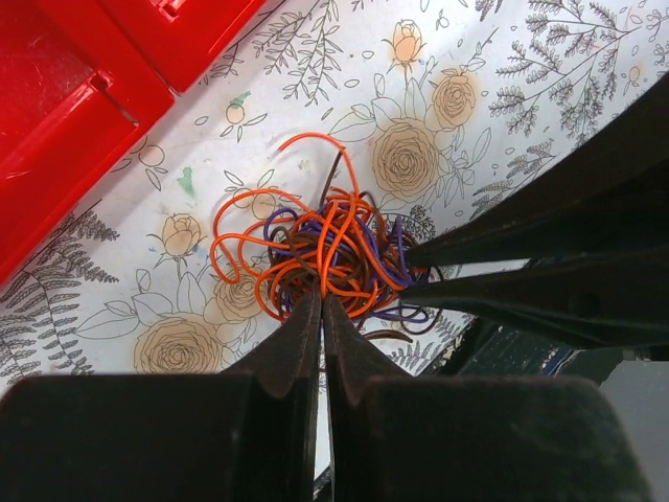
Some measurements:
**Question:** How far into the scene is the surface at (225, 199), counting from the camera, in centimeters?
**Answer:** 18.4 centimeters from the camera.

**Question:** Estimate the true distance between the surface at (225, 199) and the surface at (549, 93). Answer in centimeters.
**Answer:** Roughly 19.5 centimeters in a straight line.

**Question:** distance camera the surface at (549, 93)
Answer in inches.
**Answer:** Close to 9.3 inches.

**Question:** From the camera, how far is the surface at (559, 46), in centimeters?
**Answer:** Its depth is about 23.1 centimeters.

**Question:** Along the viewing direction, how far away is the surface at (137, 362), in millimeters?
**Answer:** Estimated at 185 millimeters.

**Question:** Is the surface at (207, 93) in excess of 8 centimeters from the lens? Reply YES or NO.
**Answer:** YES

